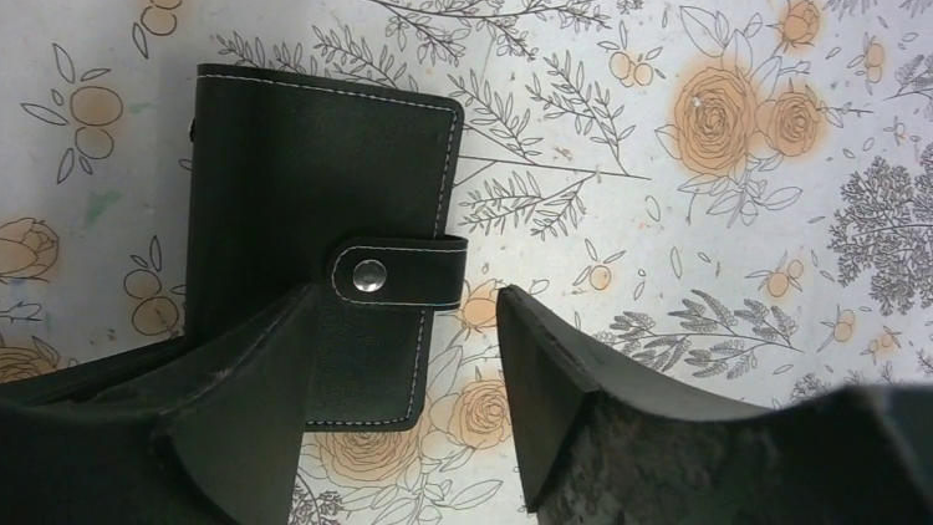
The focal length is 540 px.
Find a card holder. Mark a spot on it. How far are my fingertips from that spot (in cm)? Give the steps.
Where the fingertips would meet: pixel (407, 299), depth ≈ 14.9 cm
Card holder: pixel (326, 152), depth ≈ 14.5 cm
Ahead = object depth - fingertip depth = 14.5 - 14.9 = -0.4 cm
Right of the fingertips ≈ -2.2 cm
Down from the fingertips ≈ -4.0 cm
Straight-line distance = sqrt(ahead^2 + right^2 + down^2) = sqrt((-0.4)^2 + (-2.2)^2 + (-4.0)^2) = 4.6 cm
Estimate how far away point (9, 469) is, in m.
0.041
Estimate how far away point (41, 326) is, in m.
0.148
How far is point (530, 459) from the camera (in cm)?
11.3
